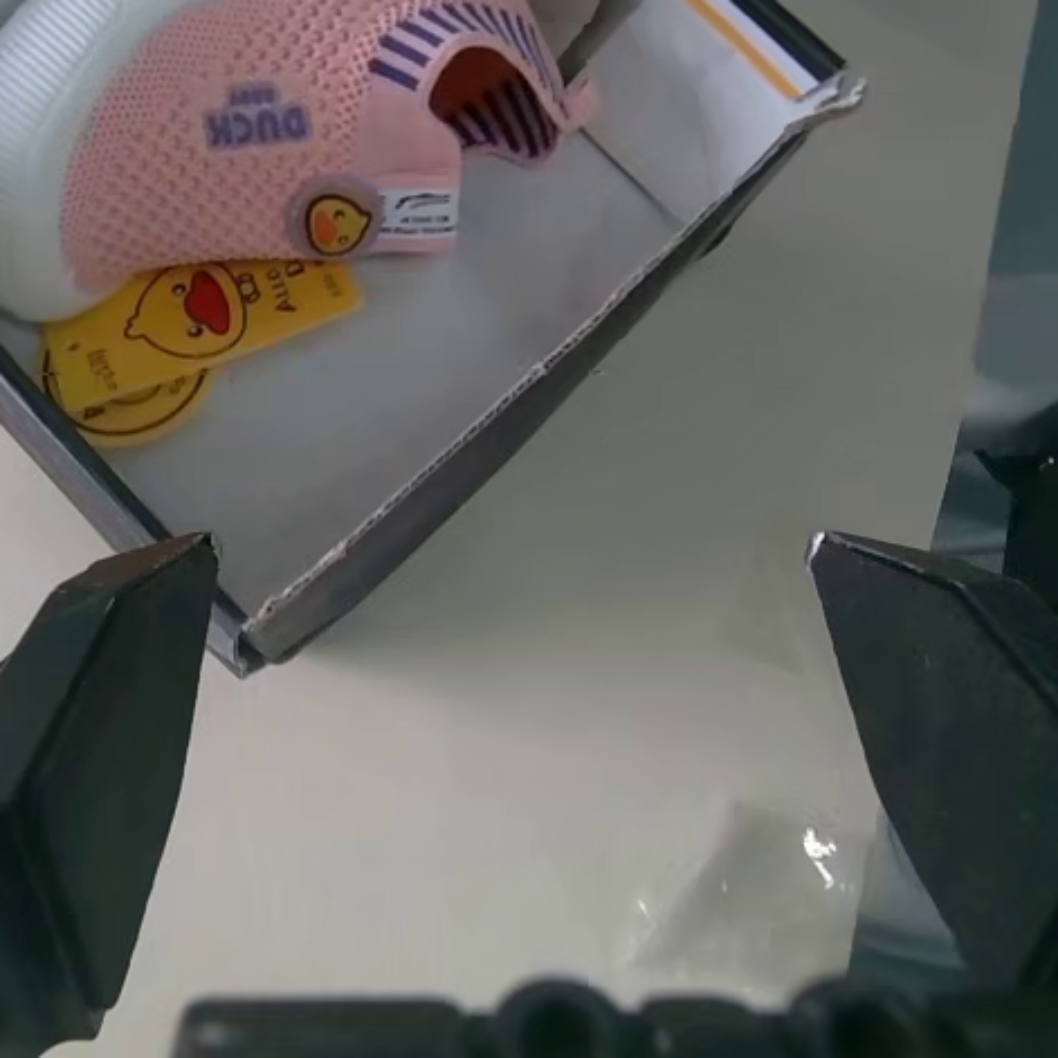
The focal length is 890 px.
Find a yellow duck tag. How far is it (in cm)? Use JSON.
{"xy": [178, 322], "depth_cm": 21.6}
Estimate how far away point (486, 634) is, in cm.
23.2
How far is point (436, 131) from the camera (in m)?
0.205
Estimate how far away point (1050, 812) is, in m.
0.066
